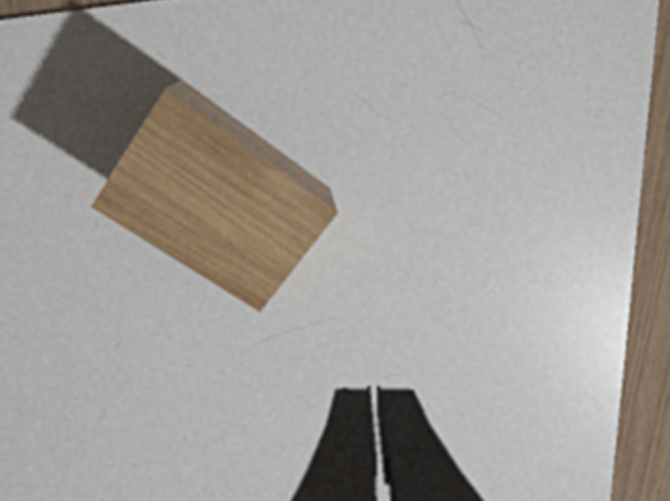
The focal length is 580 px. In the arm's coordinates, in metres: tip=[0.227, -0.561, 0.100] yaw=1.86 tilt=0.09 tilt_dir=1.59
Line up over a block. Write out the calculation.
Block: at (216, 197)
Where the gripper would land: (329, 222)
Offset right in the image ≈ -0.035 m
Offset up in the image ≈ 0.019 m
Image right, in the arm's axes = (cos(yaw), sin(yaw)) = (cos(1.86), sin(1.86)) = (-0.285, 0.958)
Image up, in the arm's axes = (-sin(yaw), cos(yaw)) = (-0.958, -0.285)
Move = offset right × image right + offset up × image up = -0.035 × (-0.285, 0.958) + 0.019 × (-0.958, -0.285) = (-0.008, -0.039) m
New position = tip + move = (0.227, -0.561) + (-0.008, -0.039) = (0.219, -0.600) m
Length of the move = √((-0.008)² + (-0.039)²) = 0.040 m
Already lined up (within 0.02 m)? 0.040 ≥ 0.02, so no
